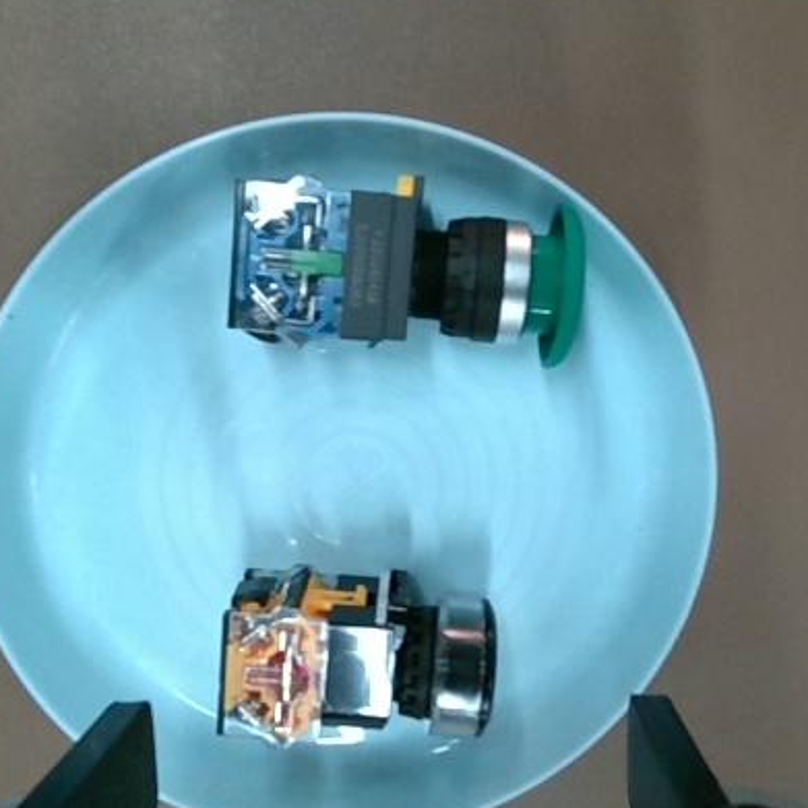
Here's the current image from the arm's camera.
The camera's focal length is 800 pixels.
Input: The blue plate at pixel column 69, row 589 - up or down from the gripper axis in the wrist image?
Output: up
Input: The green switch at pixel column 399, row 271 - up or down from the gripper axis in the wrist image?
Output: up
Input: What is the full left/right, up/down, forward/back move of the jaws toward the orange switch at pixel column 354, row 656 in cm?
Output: left by 1.2, up by 0.1, forward by 2.9
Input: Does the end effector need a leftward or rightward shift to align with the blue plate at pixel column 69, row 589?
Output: left
